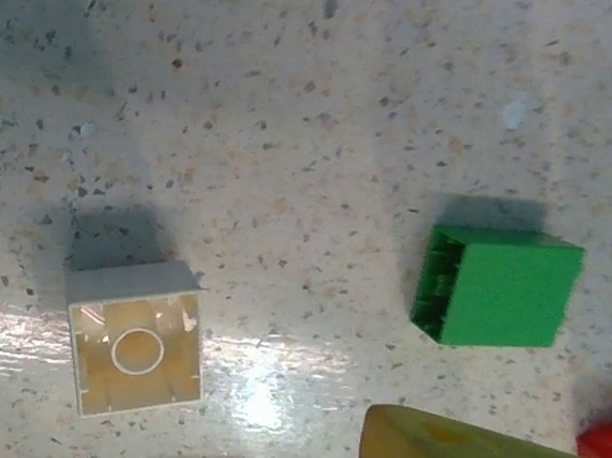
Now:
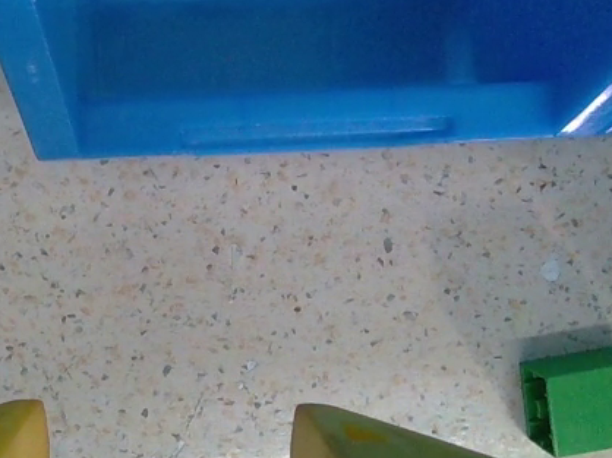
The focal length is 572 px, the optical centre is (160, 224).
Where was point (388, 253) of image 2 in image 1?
[327, 20]
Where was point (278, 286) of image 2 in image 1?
[159, 17]
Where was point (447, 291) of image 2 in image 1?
[383, 102]
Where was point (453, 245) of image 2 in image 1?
[413, 37]
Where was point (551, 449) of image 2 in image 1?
[437, 336]
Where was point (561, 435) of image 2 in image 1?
[456, 319]
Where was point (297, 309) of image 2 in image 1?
[177, 63]
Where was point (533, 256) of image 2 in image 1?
[501, 88]
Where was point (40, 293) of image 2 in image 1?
out of view
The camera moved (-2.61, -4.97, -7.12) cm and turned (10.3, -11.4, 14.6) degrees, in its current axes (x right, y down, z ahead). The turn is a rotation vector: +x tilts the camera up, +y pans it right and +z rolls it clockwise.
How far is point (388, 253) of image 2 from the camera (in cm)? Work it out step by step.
In image 1: (327, 20)
Lens distortion: small
With the camera's turn undone = (327, 20) rotated by (-10.3, 11.4, -14.6) degrees = (399, 69)
Disparity in y = 69 − 253 = -184 px
Pixels from centre = 69 − 224 = -155 px
Depth = (focal length × move down − pixels from centre × move ahead) ÷ disparity = (572 × (-4.97) − (-155) × (-7.12)) ÷ (-184) = (-2842.84 − 1103.6) ÷ (-184) = -3946.44 ÷ (-184) = 21.4 cm
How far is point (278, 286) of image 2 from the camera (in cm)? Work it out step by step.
In image 1: (159, 17)
Lens distortion: small
With the camera's turn undone = (159, 17) rotated by (-10.3, 11.4, -14.6) degrees = (233, 117)
Disparity in y = 117 − 286 = -169 px
Pixels from centre = 117 − 224 = -107 px
Depth = (focal length × move down − pixels from centre × move ahead) ÷ disparity = (572 × (-4.97) − (-107) × (-7.12)) ÷ (-169) = (-2842.84 − 761.84) ÷ (-169) = -3604.68 ÷ (-169) = 21.3 cm
